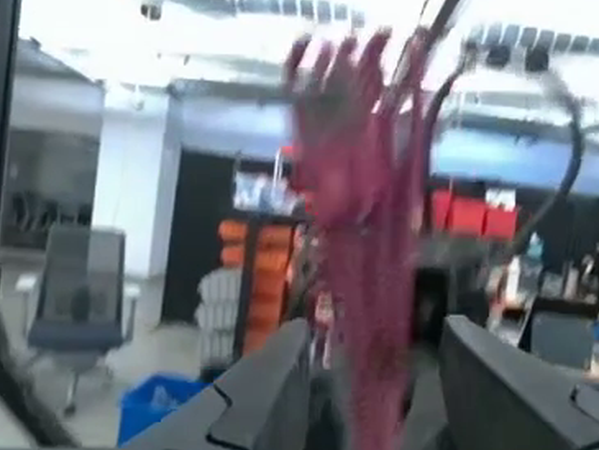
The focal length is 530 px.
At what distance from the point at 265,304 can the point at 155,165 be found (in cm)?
242.4

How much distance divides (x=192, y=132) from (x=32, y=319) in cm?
206.5

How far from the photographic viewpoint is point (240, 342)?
252.3 centimetres

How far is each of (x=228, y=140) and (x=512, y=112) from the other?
7.995ft

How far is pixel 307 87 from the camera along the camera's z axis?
0.301ft

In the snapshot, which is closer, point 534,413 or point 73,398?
point 534,413

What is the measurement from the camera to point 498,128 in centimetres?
457.7

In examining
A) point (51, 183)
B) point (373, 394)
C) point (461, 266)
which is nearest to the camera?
point (373, 394)

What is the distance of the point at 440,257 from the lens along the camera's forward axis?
247 millimetres

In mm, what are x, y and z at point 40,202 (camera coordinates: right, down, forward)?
(-2163, -182, 4506)

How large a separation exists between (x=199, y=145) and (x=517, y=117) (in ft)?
8.951

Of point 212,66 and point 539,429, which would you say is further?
point 212,66

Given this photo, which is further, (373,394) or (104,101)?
(104,101)

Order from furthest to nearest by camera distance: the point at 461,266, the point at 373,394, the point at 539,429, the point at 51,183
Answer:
the point at 51,183 → the point at 461,266 → the point at 373,394 → the point at 539,429

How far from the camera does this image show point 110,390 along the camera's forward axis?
3242 millimetres

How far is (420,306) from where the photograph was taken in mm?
243

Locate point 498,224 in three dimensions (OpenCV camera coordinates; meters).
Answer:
(0.823, -0.003, 2.158)

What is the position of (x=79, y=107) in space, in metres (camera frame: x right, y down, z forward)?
(-1.818, -0.969, 4.490)

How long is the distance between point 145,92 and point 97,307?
2028 millimetres

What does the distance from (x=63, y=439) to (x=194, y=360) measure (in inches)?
137.31

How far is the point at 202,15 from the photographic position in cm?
383.3

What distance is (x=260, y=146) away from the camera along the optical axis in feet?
14.970

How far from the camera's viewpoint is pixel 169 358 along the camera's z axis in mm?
3770
